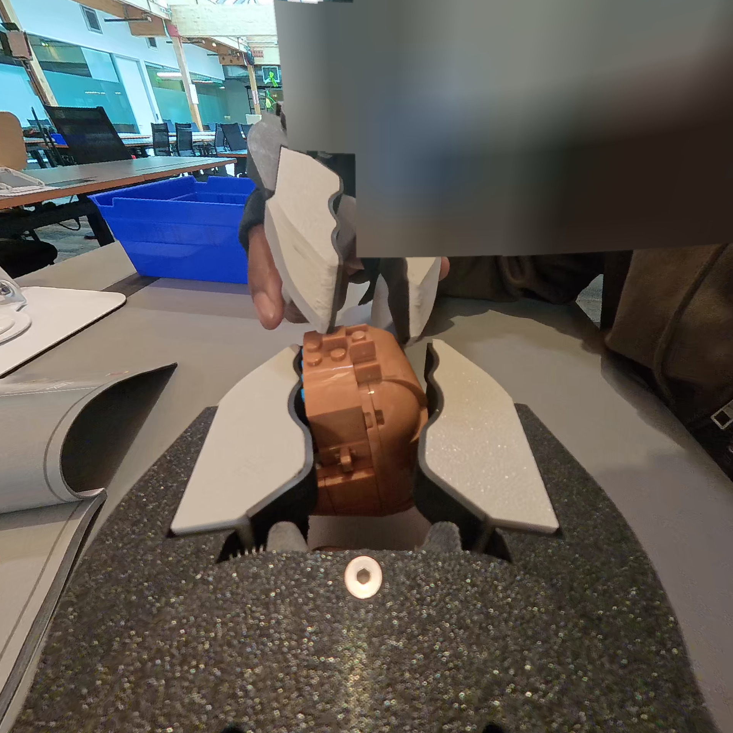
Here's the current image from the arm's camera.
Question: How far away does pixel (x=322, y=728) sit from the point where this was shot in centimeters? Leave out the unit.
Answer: 3.7

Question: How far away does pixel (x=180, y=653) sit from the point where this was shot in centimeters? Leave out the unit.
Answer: 4.2

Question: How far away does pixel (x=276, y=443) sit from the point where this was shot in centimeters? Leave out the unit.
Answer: 7.8

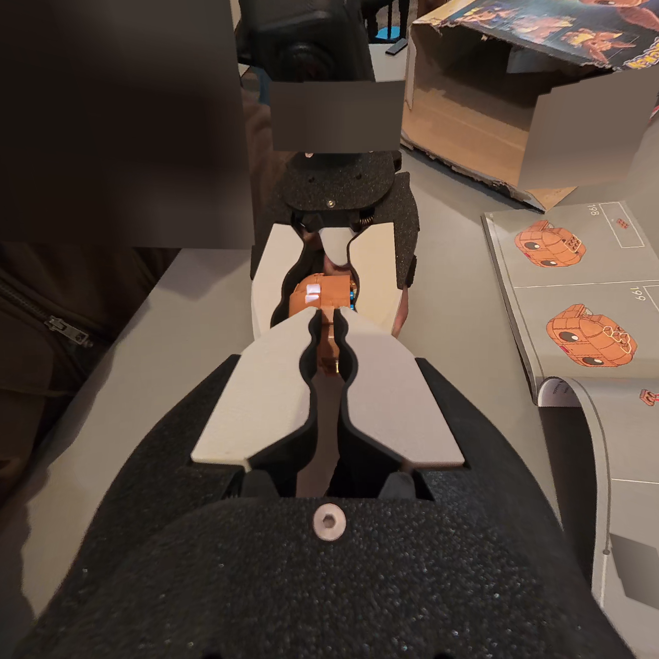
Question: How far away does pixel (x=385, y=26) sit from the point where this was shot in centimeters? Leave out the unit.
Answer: 199.3

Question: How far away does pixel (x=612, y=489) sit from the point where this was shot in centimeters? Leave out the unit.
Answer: 14.7

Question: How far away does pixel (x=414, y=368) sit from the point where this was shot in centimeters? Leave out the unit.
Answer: 9.2

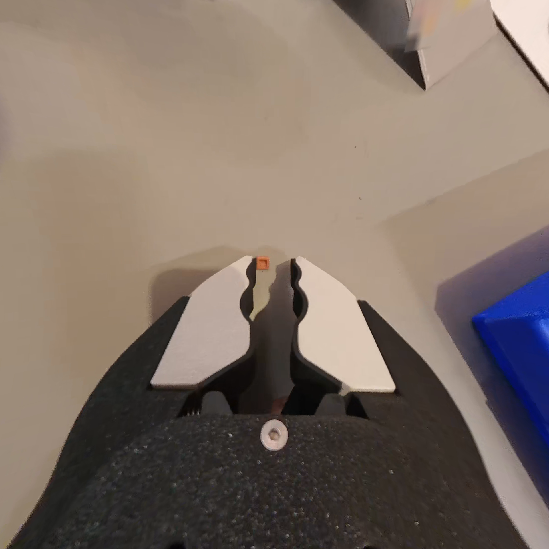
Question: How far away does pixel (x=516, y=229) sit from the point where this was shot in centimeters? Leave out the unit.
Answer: 18.5

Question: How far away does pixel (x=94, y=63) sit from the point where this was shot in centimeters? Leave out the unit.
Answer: 16.5

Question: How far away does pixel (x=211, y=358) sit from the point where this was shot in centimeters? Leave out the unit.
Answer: 7.0

